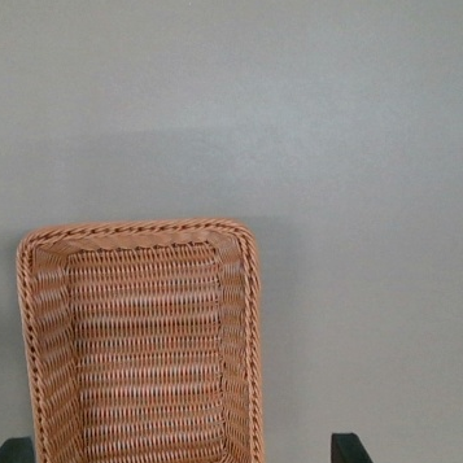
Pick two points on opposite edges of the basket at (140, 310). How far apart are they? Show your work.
Actual size ≈ 24.1 cm
Edge pixels: (30, 380), (258, 366)
Apparent size = sqrt((258 - 30)^2 + (380 - 366)^2) = 228 px
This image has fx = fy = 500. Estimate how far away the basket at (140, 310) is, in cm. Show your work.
Depth = focal length * actual size / apparent size = 500 * 24.1 / 228 = 52.9 cm
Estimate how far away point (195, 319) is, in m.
0.575
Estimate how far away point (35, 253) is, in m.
0.514
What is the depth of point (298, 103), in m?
0.542
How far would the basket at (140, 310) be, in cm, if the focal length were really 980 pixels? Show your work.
Depth = focal length * actual size / apparent size = 980 * 24.1 / 228 = 103.6 cm
